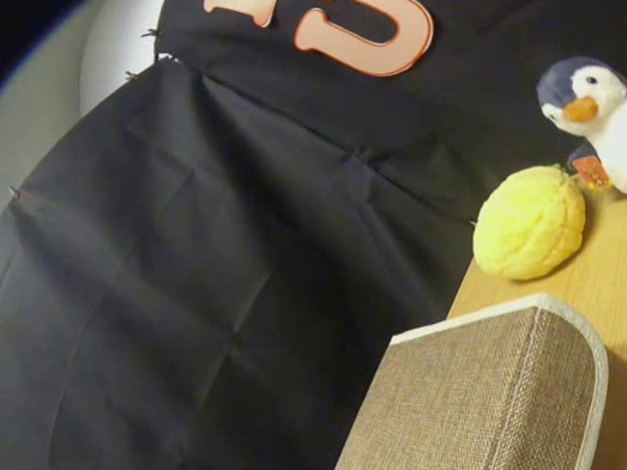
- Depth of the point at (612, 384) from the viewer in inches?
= 6
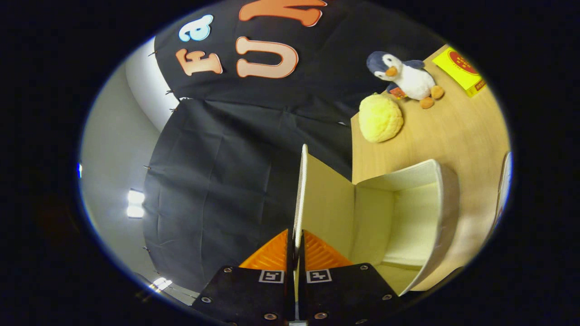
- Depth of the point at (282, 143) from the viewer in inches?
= 37
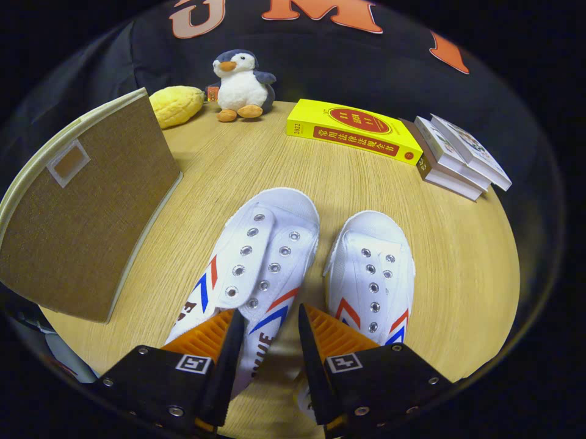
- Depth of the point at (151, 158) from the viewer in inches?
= 7
